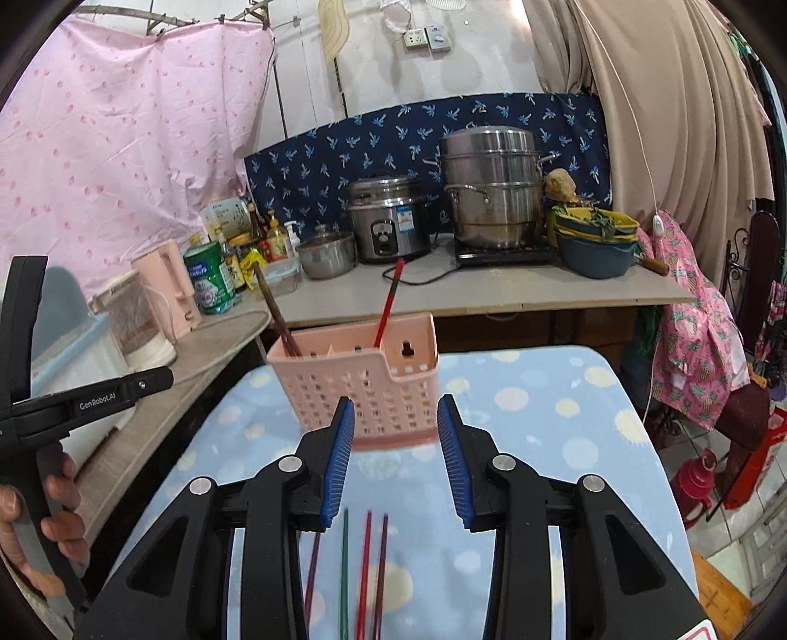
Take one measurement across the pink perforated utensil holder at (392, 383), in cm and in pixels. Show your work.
Actual size ≈ 15.7 cm
Edge pixels: (348, 323), (364, 448)
Apparent size = √((364 − 348)² + (448 − 323)²) = 126 px
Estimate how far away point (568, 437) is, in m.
0.31
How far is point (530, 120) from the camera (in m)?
0.83
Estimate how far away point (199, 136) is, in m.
0.76
